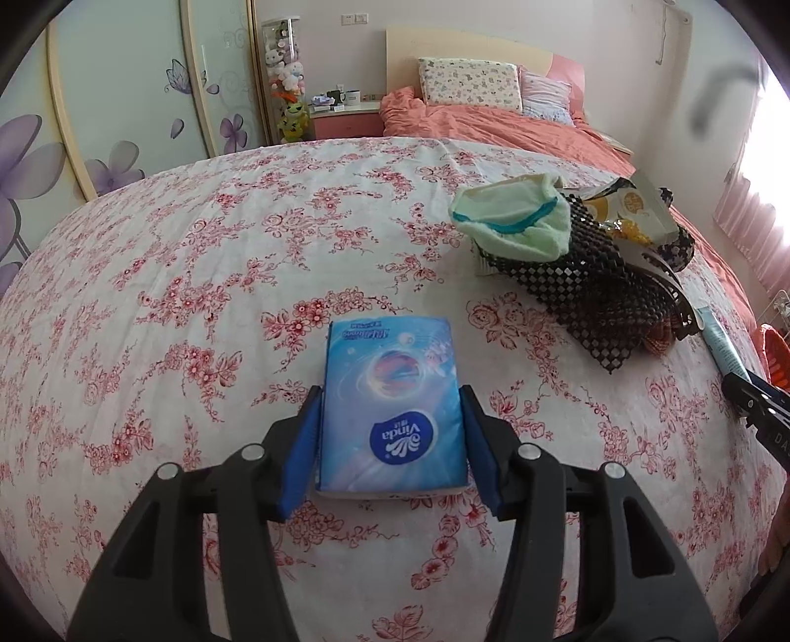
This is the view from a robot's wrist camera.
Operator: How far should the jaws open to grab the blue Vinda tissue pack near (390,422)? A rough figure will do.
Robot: I'd say 5 cm.
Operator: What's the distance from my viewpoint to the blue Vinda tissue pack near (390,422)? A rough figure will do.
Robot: About 10 cm from the camera.
